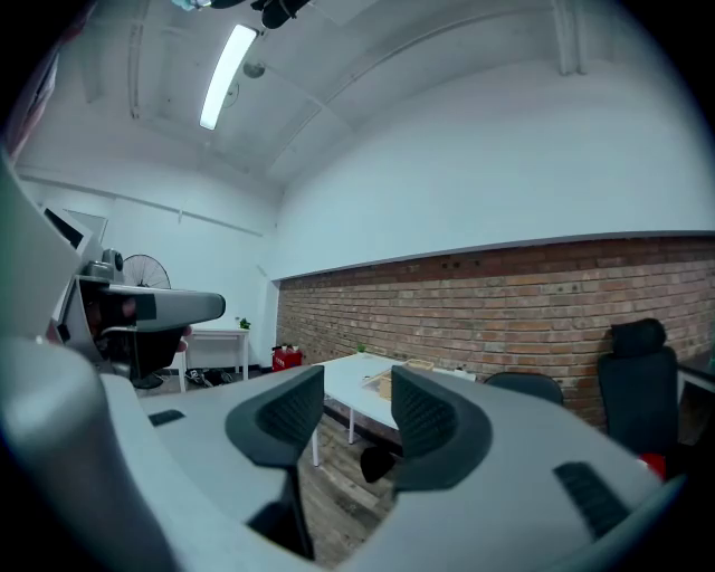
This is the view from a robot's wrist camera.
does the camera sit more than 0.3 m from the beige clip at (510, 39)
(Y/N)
I'd need a view that shows the beige clip, and this one doesn't.
